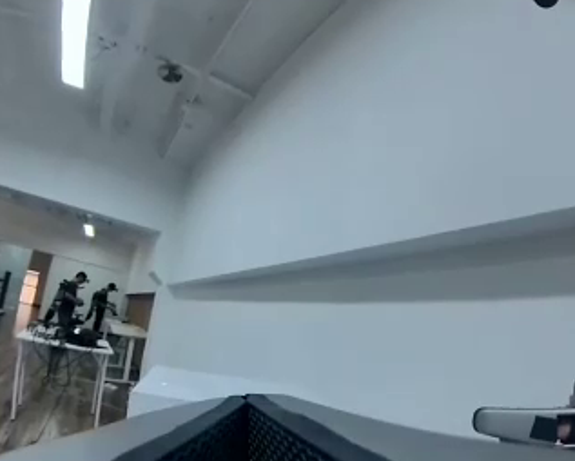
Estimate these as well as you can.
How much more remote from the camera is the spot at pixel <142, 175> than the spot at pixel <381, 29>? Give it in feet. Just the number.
6.3

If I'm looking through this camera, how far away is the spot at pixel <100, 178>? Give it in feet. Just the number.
9.0

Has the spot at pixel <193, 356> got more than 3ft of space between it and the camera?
yes

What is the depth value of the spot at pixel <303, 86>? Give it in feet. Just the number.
5.2

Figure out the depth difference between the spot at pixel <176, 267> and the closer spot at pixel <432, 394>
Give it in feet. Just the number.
6.4

